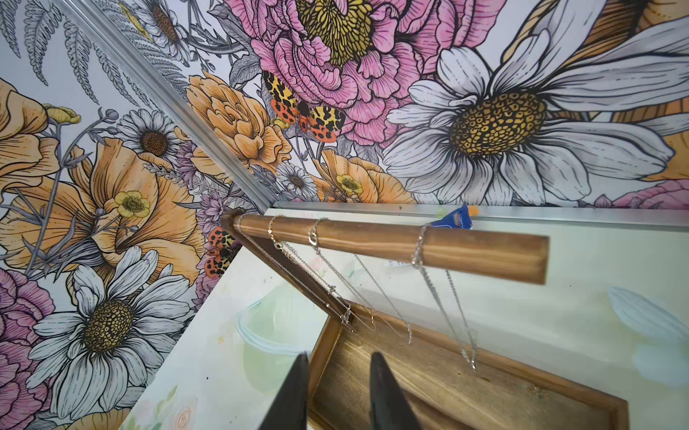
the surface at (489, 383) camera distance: 25.9 centimetres.
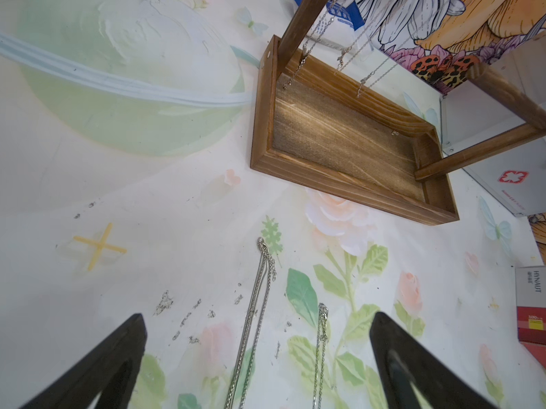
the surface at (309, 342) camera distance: 21.4 centimetres.
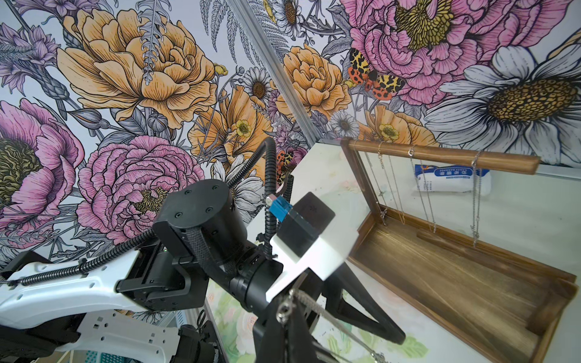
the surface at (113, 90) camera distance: 53.3 centimetres.
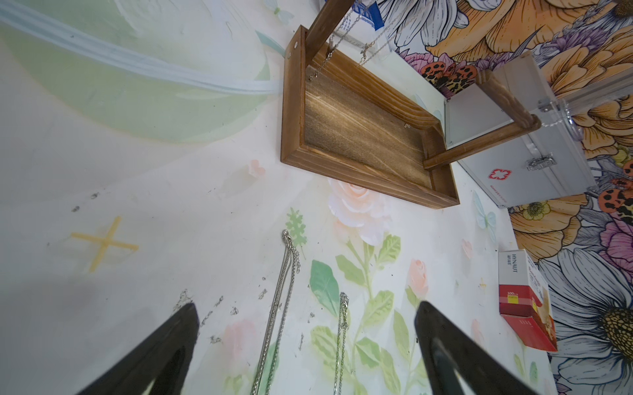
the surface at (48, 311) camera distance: 11.9 centimetres.
